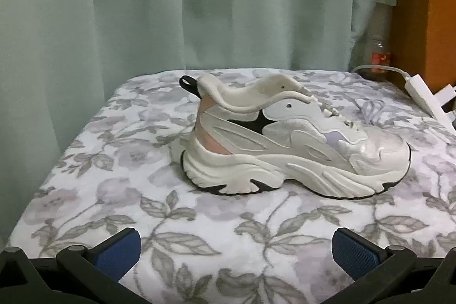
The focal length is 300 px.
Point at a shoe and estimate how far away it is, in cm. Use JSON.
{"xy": [266, 133], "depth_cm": 27.2}
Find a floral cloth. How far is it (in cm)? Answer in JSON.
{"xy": [259, 251], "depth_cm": 24.5}
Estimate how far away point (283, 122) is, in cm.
26.4
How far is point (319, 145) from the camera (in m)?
0.28
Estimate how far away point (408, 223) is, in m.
0.26
